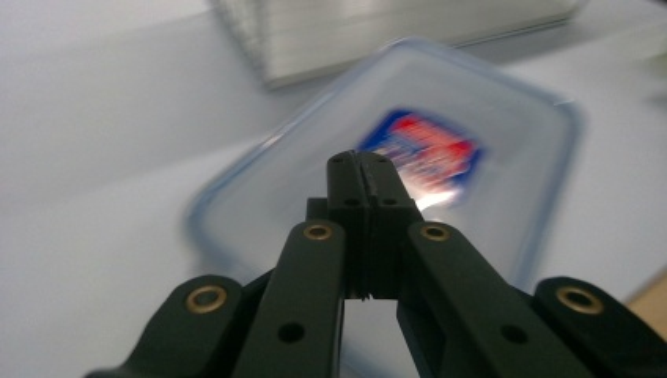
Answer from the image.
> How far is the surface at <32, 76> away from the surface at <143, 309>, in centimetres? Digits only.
22.9
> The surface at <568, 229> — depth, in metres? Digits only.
0.225
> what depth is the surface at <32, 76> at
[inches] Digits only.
10.5
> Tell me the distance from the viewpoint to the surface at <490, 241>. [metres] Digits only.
0.213
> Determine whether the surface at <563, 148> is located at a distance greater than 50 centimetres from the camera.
no
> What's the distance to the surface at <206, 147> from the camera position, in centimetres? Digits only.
23.9
